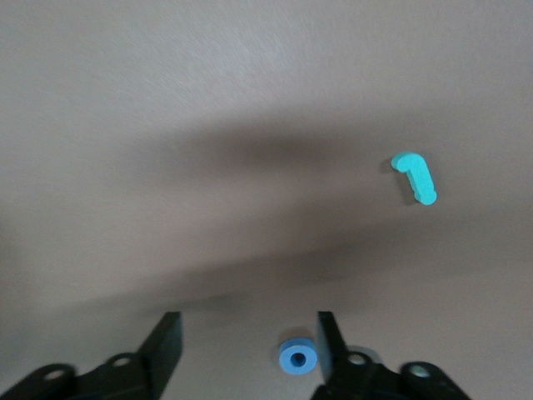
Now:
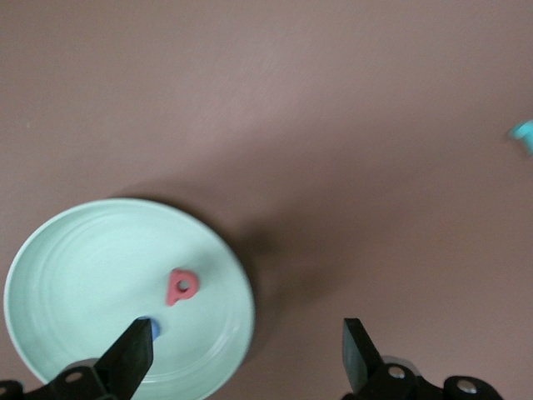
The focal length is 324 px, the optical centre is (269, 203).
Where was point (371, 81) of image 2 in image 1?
[186, 32]
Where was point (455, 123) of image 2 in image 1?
[311, 131]
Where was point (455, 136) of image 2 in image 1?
[307, 150]
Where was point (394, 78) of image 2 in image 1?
[224, 37]
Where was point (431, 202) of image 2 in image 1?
[260, 236]
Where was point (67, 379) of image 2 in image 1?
on the gripper
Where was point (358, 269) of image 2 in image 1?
[144, 304]
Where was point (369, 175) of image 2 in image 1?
[170, 178]
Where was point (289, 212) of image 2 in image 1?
[45, 204]
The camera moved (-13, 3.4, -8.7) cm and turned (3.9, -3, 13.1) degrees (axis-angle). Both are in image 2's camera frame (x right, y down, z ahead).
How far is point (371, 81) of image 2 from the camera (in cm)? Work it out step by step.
In image 1: (186, 32)
Lens distortion: small
Corrected for the turn = (186, 32) rotated by (-3.9, 3, -13.1) degrees = (174, 81)
Parallax in x = 174 - 371 = -197 px
Pixels from centre = 174 - 269 = -95 px
Depth = (focal length · move right - pixels from centre · move ahead) / parallax = (324 · (-13) - (-95) · (-8.7)) / (-197) = (-4212 - 826.5) / (-197) = -5038.5 / (-197) = 25.6 cm
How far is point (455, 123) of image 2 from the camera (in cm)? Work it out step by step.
In image 1: (311, 131)
Lens distortion: small
Corrected for the turn = (311, 131) rotated by (-3.9, 3, -13.1) degrees = (313, 144)
Parallax in x = 313 - 455 = -142 px
Pixels from centre = 313 - 269 = 44 px
Depth = (focal length · move right - pixels from centre · move ahead) / parallax = (324 · (-13) - 44 · (-8.7)) / (-142) = (-4212 - (-382.8)) / (-142) = -3829.2 / (-142) = 27.0 cm
